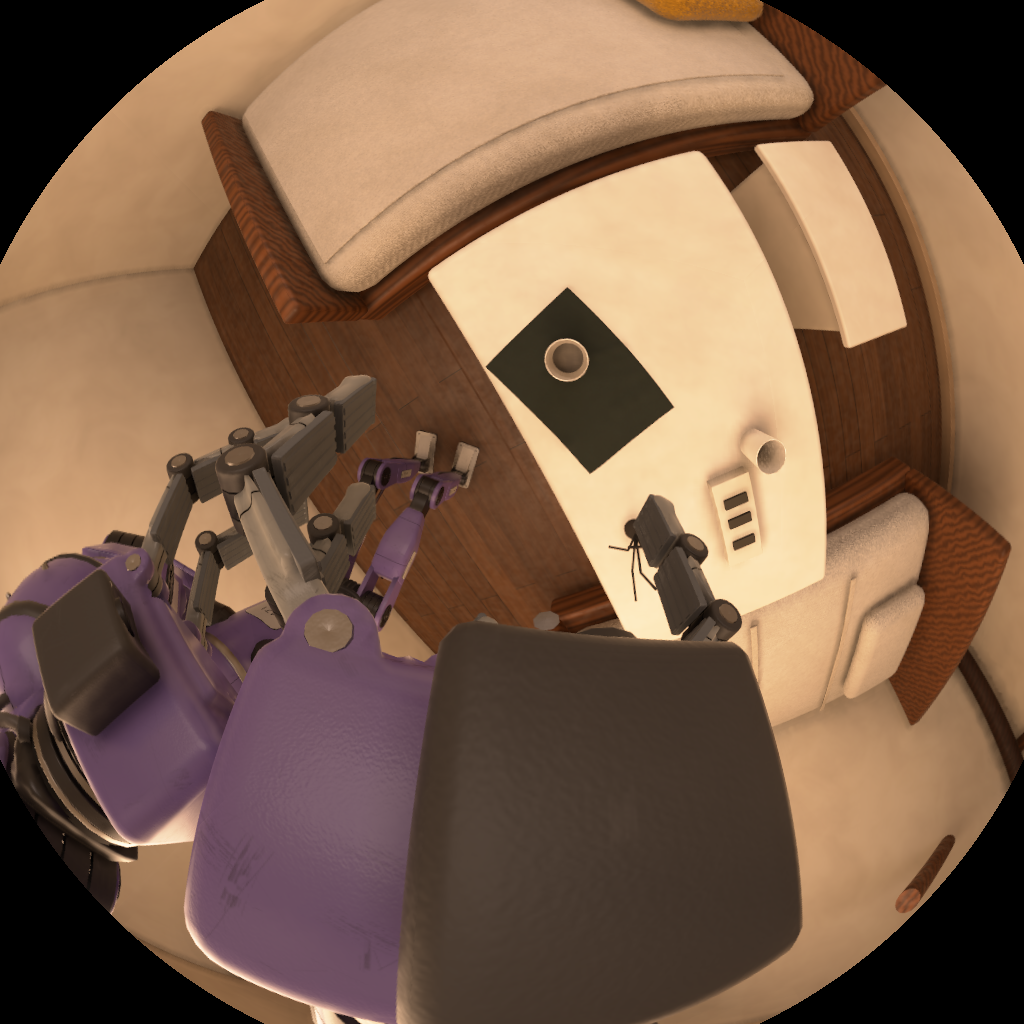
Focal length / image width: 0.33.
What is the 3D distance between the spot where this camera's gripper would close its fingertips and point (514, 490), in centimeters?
140.6

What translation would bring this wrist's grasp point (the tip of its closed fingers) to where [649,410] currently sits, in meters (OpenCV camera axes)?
(0.260, -0.179, 0.442)

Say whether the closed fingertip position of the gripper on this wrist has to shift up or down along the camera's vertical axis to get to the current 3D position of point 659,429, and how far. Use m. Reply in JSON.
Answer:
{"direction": "up", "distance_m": 0.146}

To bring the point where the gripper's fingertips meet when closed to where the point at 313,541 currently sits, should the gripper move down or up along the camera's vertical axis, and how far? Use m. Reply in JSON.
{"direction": "down", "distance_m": 0.026}

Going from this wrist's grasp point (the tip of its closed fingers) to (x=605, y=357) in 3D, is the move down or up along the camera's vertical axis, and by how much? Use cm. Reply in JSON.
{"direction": "up", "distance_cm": 26.8}

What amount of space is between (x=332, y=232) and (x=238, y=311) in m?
1.271

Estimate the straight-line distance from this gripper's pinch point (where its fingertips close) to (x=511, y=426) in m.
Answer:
1.310

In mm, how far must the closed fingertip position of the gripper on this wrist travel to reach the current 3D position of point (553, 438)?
530

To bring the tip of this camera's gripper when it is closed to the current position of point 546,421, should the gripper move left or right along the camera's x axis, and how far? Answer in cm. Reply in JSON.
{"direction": "right", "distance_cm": 6.6}

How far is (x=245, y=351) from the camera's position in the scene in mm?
1433

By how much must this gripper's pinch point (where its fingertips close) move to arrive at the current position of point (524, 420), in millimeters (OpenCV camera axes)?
(24, -165, 500)

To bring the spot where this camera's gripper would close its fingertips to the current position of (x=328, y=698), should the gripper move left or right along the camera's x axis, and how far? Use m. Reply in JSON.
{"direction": "left", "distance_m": 0.023}

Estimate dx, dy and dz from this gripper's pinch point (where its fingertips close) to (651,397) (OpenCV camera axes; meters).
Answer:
(0.261, -0.201, 0.429)

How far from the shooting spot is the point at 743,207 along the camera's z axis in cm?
70.7

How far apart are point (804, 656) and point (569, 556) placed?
133.2 centimetres

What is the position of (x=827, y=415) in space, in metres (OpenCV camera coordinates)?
(1.457, -0.446, 1.061)

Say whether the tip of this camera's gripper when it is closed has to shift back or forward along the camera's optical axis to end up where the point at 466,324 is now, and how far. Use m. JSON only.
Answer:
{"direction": "forward", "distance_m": 0.428}

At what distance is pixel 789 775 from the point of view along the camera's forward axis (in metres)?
1.170

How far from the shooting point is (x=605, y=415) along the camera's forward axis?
61.8 centimetres

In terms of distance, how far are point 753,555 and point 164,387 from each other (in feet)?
8.264
